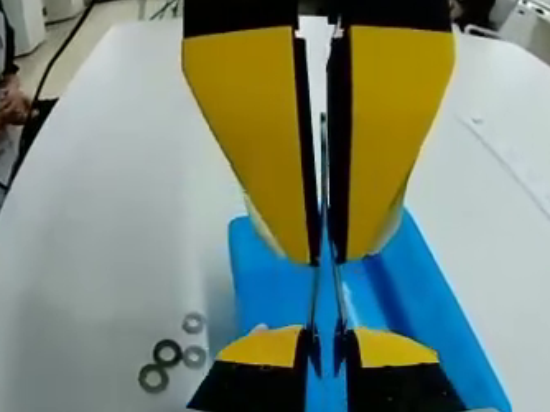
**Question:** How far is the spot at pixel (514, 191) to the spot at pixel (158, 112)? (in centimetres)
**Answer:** 43.2 centimetres

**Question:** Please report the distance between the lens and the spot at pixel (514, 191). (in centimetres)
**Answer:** 32.5 centimetres

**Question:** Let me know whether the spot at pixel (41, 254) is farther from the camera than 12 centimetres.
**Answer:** Yes

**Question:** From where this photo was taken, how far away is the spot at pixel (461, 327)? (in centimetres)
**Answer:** 16.4 centimetres

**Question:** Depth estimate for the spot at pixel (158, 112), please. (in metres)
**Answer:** 0.401 metres

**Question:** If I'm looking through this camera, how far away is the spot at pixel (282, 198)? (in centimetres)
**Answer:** 6.7 centimetres

